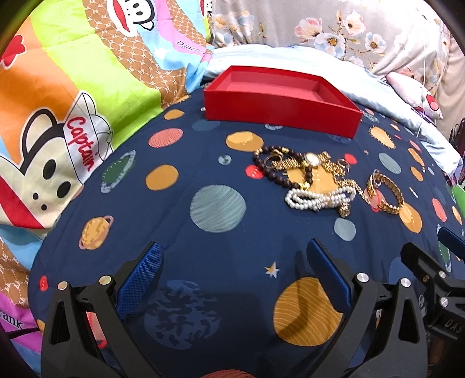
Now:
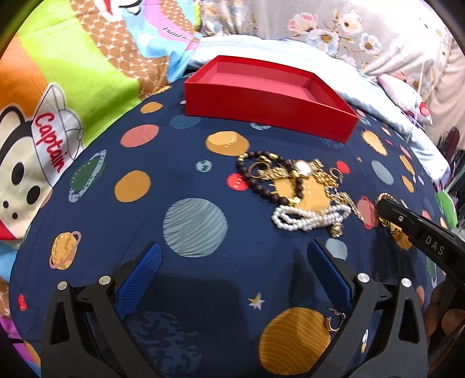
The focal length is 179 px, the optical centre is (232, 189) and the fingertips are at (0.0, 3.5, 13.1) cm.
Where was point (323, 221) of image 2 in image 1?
[331, 201]
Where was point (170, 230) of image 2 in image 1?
[196, 211]
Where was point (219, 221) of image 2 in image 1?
[239, 202]
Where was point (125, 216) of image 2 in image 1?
[155, 201]
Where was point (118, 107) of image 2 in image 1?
[143, 115]
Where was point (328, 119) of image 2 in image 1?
[335, 117]
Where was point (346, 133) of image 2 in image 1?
[353, 129]
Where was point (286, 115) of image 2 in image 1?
[296, 115]
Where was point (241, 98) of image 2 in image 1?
[254, 102]
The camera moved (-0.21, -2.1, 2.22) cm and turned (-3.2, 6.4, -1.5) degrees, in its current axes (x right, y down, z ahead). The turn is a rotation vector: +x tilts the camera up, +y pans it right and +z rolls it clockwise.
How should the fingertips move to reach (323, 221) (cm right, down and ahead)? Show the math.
In image 1: (331, 201)
Lens distortion: large, but it mostly cancels out here
Without the rotation = (331, 201) rotated by (3.2, -6.4, 1.5) degrees = (306, 193)
Shift in y = 193 - 221 = -28 px
Pixels from centre = 193 - 189 = 4 px
Depth = (focal length × move down - pixels from centre × move ahead) / shift = (179 × (-2.1) - 4 × 2.22) / (-28) = (-375.9 - 8.88) / (-28) = -384.78 / (-28) = 13.7 cm
Right of the camera ≈ 7.7 cm
Down from the camera ≈ 2.8 cm
From the fingertips = (right, down, depth) - fingertips = (7.7, 2.8, 13.7) - (0.0, 3.5, 13.1) = (7.7, -0.7, 0.6) cm
Between the fingers? no
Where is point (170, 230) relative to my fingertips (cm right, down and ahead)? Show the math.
In image 1: (196, 211)
Lens distortion: too large to triangulate
Depth by eye ≈ 12.2 cm
Right of the camera ≈ -4.5 cm
Down from the camera ≈ 3.0 cm
From the fingertips = (right, down, depth) - fingertips = (-4.5, 3.0, 12.2) - (0.0, 3.5, 13.1) = (-4.5, -0.5, -0.9) cm
Between the fingers? maybe
